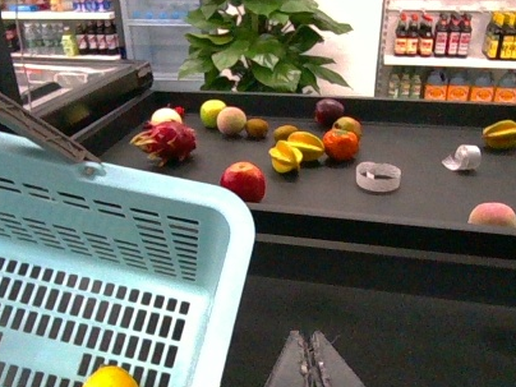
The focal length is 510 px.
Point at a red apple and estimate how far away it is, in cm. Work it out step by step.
Location: (242, 178)
Endpoints: (227, 168), (265, 192)
Size in pixels = √((265 − 227)² + (192 − 168)²) = 45 px
Real size ≈ 9.3 cm
Depth = focal length × real size ÷ size in pixels = 510 × 9.3 ÷ 45 = 105.4 cm
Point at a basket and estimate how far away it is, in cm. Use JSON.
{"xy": [60, 271], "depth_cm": 55.4}
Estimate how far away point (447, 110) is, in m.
1.427
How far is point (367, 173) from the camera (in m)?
1.153
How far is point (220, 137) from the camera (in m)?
1.402
